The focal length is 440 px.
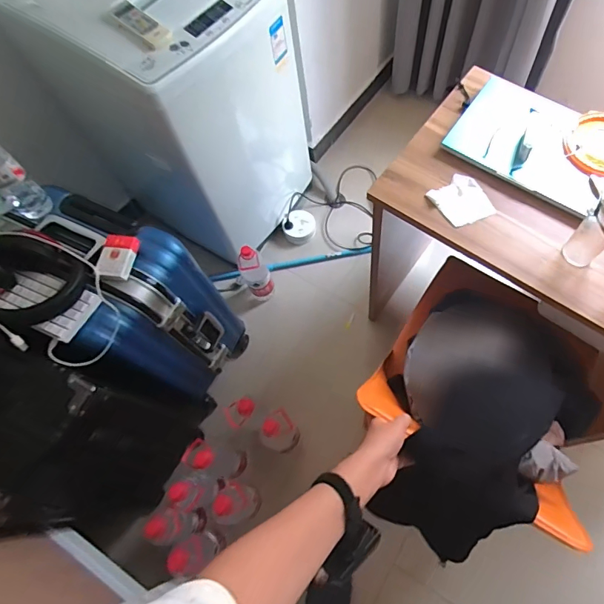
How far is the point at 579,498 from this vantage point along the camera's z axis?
1.291m

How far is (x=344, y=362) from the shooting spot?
1618mm

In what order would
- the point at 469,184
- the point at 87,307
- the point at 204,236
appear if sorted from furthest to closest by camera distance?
the point at 204,236
the point at 87,307
the point at 469,184

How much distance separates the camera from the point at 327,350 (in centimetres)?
161.4

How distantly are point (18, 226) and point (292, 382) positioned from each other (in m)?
0.900

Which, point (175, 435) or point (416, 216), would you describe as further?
point (175, 435)

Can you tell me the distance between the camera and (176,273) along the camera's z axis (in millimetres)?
1057

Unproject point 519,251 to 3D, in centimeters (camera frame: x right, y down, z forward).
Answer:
(43.3, -10.0, 80.2)

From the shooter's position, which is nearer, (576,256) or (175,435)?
(576,256)

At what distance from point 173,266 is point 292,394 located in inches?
28.52

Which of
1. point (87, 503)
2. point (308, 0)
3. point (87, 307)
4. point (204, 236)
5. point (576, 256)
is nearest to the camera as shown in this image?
point (576, 256)

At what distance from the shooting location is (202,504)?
1.338m

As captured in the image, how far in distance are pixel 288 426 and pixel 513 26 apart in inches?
61.90

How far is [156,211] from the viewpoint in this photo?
5.794ft

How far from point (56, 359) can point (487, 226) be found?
0.886 m

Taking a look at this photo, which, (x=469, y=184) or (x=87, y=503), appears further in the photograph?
(x=87, y=503)

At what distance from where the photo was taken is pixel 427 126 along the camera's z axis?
0.939 m

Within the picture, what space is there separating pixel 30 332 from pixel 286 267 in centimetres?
90.1

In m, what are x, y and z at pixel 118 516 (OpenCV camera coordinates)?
(-0.465, 0.559, 1.331)

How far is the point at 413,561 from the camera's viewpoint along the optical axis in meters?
1.328

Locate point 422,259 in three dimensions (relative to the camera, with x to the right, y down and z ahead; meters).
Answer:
(0.485, -0.174, 1.666)

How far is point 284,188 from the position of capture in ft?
5.570

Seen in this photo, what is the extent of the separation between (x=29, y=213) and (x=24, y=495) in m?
0.591
